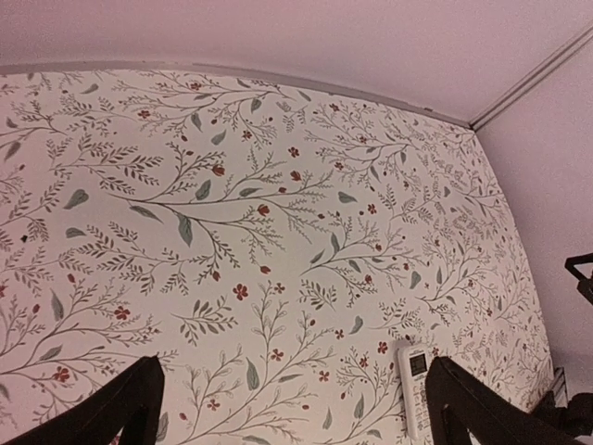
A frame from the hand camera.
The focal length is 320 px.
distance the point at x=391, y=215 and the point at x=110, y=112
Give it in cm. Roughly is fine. 43
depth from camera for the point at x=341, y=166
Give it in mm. 470
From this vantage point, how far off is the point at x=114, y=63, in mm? 374
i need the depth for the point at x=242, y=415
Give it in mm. 276
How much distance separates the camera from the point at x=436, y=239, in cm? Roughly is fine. 50
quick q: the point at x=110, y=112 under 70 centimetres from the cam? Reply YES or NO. YES
